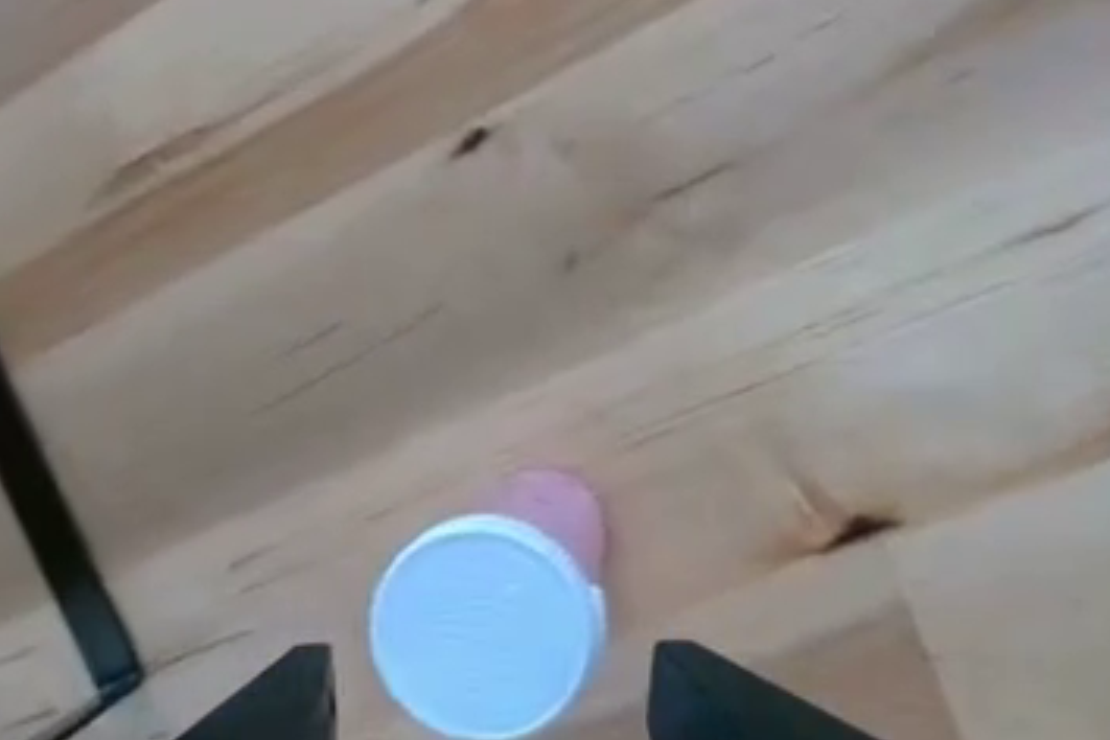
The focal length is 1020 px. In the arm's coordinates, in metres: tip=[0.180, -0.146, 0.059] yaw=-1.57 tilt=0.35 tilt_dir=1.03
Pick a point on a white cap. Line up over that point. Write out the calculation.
White cap: at (484, 625)
Where the gripper would land: (531, 650)
Gap right in the image ≈ -0.005 m
Gap up in the image ≈ 0.003 m
Image right, in the arm's axes = (cos(yaw), sin(yaw)) = (cos(-1.57), sin(-1.57)) = (0.001, -1.000)
Image up, in the arm's axes = (-sin(yaw), cos(yaw)) = (1.000, 0.001)
Move = gap right * image right + gap up * image up = -0.005 * (0.001, -1.000) + 0.003 * (1.000, 0.001) = (0.003, 0.005) m
Goal = tip + move = (0.180, -0.146) + (0.003, 0.005) = (0.183, -0.141) m
Distance to move = sqrt(0.003^2 + 0.005^2) = 0.006 m
Lined up before the move (within 0.02 m)? 0.006 < 0.02, so yes
